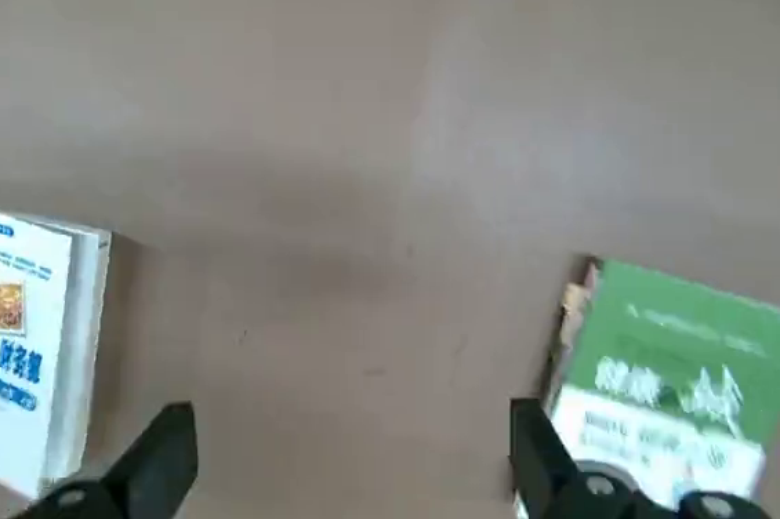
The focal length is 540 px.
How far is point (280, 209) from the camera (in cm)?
49.1
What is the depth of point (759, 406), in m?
0.44
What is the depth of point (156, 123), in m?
0.49
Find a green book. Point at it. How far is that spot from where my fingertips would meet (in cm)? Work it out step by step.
Where the fingertips would meet: pixel (357, 402), depth ≈ 15.6 cm
Green book: pixel (681, 370), depth ≈ 44.3 cm
Ahead = object depth - fingertip depth = 44.3 - 15.6 = 28.7 cm
Right of the fingertips ≈ 25.4 cm
Down from the fingertips ≈ 7.6 cm
Distance = sqrt(ahead^2 + right^2 + down^2) = sqrt(28.7^2 + 25.4^2 + 7.6^2) = 39.1 cm
